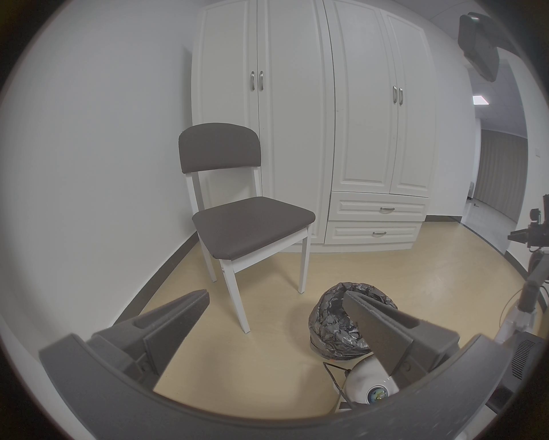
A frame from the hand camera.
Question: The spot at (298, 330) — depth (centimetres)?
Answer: 53.5 centimetres

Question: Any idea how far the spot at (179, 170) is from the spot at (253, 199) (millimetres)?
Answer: 659 millimetres

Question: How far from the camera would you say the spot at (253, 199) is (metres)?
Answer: 0.718 metres

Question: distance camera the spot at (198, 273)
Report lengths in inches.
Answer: 33.2 inches

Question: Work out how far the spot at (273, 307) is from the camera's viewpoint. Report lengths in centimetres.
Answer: 64.7 centimetres

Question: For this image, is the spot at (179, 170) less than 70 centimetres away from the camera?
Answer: no

